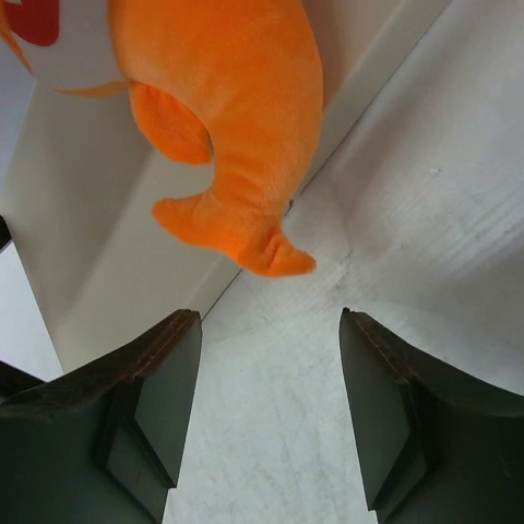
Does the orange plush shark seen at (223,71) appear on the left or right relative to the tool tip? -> Left.
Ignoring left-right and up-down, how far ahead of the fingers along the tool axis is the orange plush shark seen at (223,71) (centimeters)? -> 6.0 centimeters.
